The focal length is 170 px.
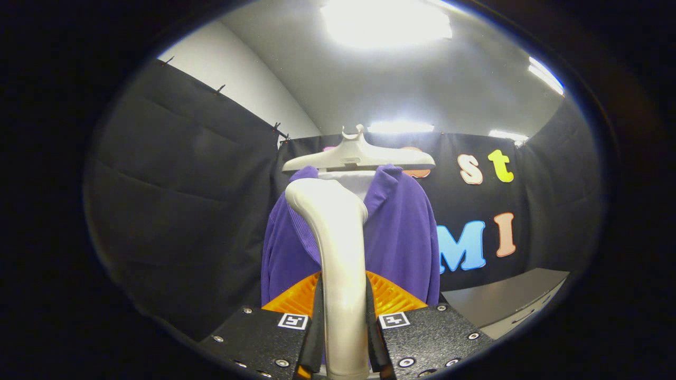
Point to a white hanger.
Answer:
(359, 155)

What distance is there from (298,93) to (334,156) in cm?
264.1

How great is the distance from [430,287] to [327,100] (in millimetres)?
3000

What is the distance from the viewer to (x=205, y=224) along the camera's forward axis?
59.2 centimetres

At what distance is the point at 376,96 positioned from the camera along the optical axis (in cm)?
223.4

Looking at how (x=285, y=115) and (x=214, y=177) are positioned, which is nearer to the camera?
(x=214, y=177)

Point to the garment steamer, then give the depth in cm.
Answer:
[338, 247], 11.6 cm

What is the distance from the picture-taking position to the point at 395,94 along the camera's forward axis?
212.8 cm

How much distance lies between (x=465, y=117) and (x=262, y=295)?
352.6 cm

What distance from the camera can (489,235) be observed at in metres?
0.676

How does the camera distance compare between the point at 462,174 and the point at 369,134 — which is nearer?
the point at 462,174

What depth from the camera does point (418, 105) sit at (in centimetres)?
227.2

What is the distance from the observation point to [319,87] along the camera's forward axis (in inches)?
83.28

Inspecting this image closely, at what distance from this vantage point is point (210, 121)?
0.638m

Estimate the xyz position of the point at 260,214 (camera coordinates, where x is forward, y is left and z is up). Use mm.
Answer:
(944, 499, -122)

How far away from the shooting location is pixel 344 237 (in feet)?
0.396

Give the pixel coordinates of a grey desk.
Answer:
(507, 295)

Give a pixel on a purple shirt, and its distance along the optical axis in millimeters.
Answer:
(402, 231), 288 millimeters

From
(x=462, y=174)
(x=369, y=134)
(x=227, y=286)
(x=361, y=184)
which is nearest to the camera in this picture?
(x=361, y=184)

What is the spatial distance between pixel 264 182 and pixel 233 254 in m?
0.570

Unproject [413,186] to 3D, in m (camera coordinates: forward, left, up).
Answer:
(0.327, -0.139, 0.024)
